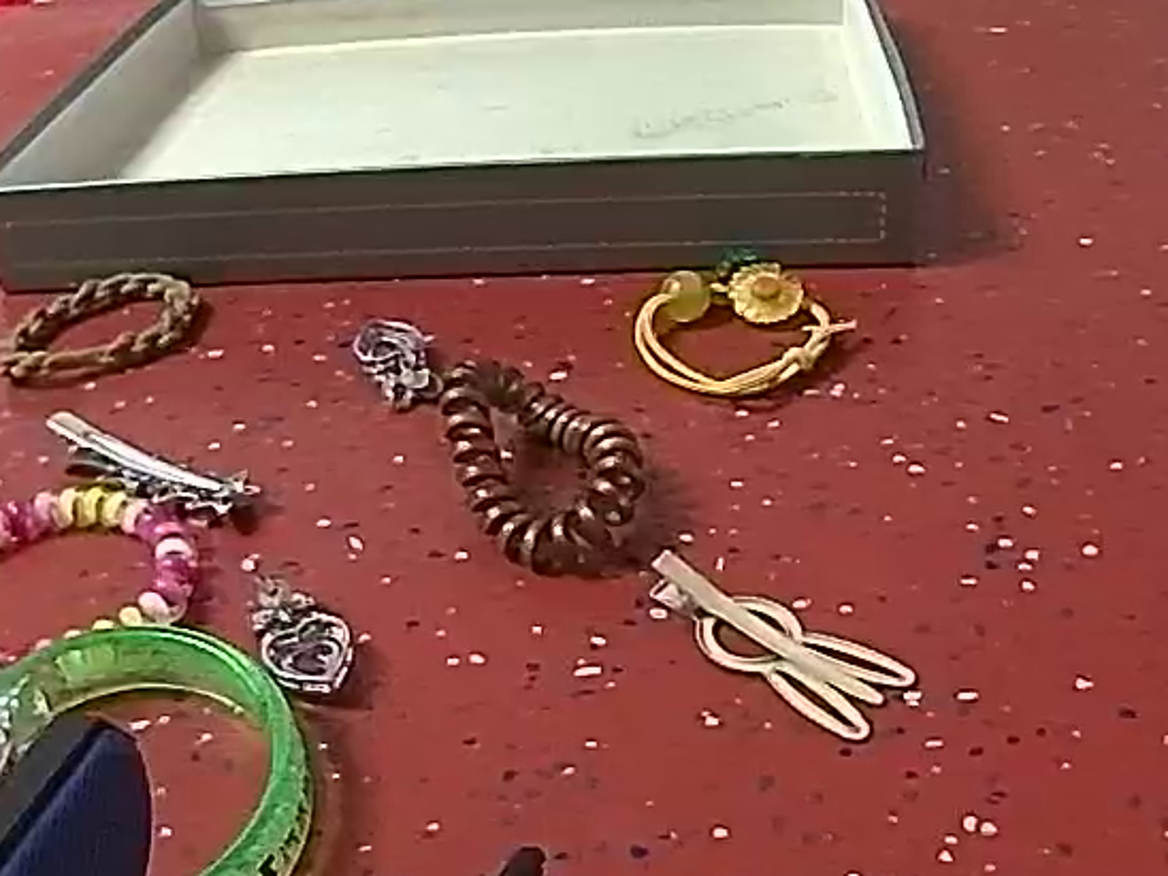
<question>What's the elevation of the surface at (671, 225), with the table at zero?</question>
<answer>1.6 centimeters</answer>
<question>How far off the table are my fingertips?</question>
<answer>8.6 centimeters</answer>
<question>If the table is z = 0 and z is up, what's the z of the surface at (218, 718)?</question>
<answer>0.0 centimeters</answer>
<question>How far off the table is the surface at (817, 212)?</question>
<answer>1.8 centimeters</answer>
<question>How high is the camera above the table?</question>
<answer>18.8 centimeters</answer>
